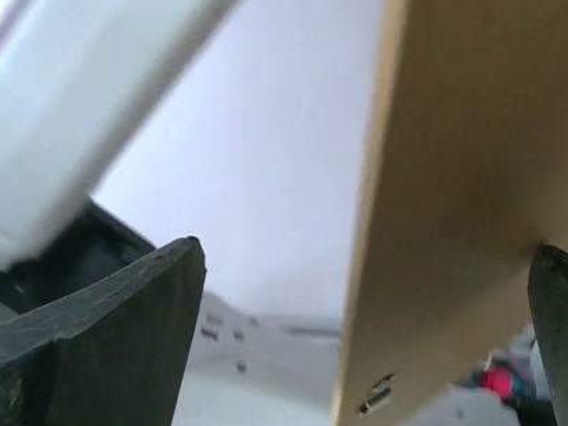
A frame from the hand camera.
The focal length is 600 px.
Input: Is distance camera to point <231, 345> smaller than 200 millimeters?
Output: No
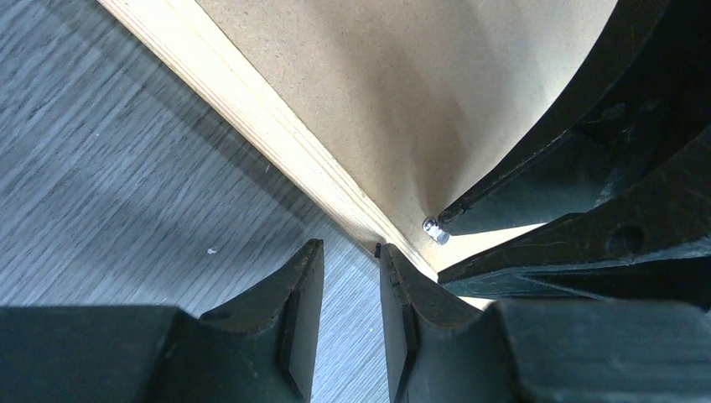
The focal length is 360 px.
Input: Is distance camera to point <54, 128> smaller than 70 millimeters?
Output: No
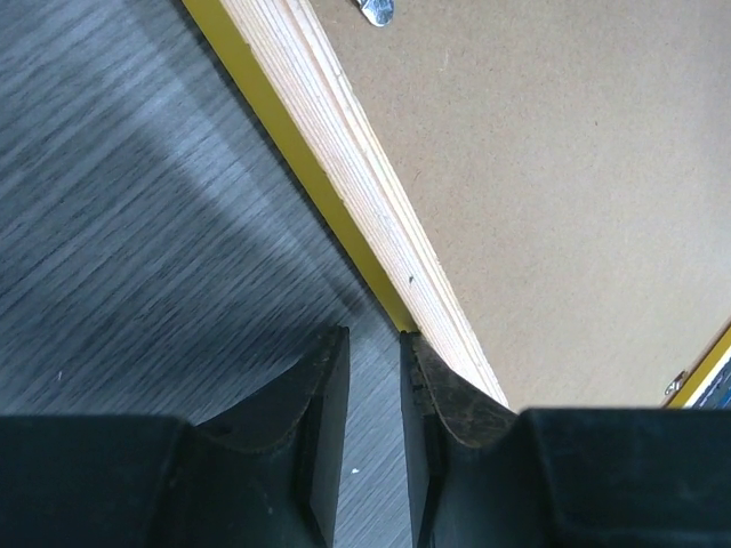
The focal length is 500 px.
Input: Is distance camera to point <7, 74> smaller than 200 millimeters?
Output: Yes
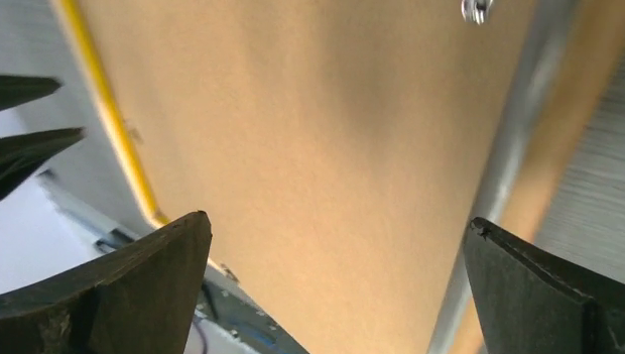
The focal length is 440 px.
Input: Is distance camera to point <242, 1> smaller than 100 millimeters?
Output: No
